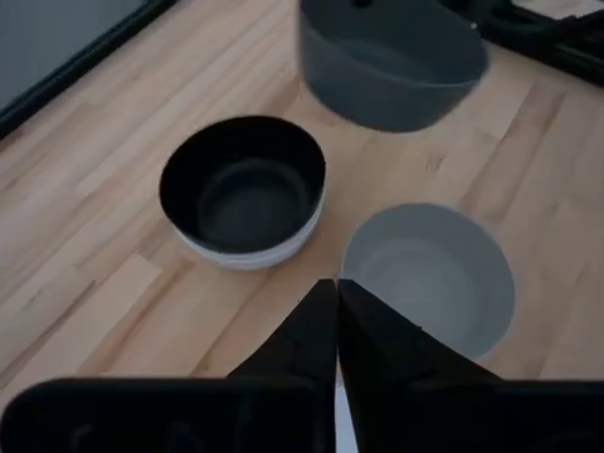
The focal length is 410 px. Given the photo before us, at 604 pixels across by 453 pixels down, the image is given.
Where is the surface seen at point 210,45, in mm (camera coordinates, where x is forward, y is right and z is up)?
(597, -134, 264)

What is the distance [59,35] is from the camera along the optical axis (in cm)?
59.3

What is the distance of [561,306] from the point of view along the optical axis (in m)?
0.429

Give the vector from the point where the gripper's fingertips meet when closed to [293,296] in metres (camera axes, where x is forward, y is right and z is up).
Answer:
(0.316, -0.019, -0.053)

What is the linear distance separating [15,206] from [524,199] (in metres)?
0.599

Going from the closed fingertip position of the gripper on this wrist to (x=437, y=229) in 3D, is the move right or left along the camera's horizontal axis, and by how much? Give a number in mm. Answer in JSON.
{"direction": "right", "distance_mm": 133}

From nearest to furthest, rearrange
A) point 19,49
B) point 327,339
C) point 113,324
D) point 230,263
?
point 327,339, point 230,263, point 113,324, point 19,49

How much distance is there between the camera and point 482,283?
41.2 cm

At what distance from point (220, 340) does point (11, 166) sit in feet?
1.130

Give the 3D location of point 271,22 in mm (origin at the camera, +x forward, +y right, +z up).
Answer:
(624, -47, 313)

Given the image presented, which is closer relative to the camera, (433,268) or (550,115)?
(433,268)

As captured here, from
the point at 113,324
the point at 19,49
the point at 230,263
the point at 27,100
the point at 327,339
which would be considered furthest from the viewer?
the point at 19,49

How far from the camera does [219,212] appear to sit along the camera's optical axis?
0.445 metres

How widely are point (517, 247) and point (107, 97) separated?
1.808 feet

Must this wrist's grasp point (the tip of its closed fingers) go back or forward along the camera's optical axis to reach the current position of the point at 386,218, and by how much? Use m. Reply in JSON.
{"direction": "forward", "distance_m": 0.310}

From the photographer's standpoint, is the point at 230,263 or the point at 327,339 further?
the point at 230,263

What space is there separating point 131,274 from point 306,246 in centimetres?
19.0

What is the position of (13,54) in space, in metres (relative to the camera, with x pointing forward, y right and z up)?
(0.573, -0.409, 0.243)

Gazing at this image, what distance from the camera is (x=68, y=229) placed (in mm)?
458

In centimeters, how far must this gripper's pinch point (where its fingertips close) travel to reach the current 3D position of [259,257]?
26.4

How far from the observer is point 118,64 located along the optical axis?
0.578 meters

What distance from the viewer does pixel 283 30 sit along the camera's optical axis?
0.613m

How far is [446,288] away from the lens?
0.432 metres

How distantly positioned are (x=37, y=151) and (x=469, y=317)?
544 mm

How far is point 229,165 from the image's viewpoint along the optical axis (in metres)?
0.459

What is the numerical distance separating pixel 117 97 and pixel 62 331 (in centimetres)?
31.5

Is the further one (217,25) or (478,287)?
(217,25)
